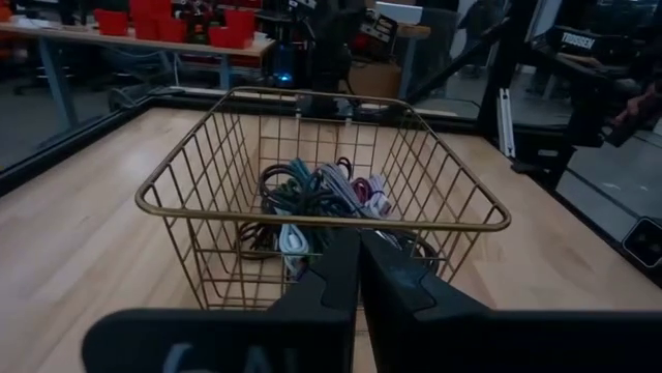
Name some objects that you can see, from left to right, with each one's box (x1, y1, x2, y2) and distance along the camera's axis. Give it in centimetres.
red plastic bin: [93, 9, 128, 36], 205.5 cm
red plastic bin: [133, 17, 159, 40], 201.8 cm
gold wire basket: [136, 87, 510, 309], 43.0 cm
red plastic bin: [158, 18, 186, 42], 203.6 cm
red plastic bin: [208, 27, 246, 49], 206.4 cm
red plastic bin: [224, 9, 255, 41], 206.6 cm
bundled cable: [237, 223, 280, 260], 34.2 cm
bundled cable: [275, 208, 309, 276], 30.6 cm
bundled cable: [352, 177, 372, 204], 43.3 cm
bundled cable: [365, 175, 391, 219], 39.6 cm

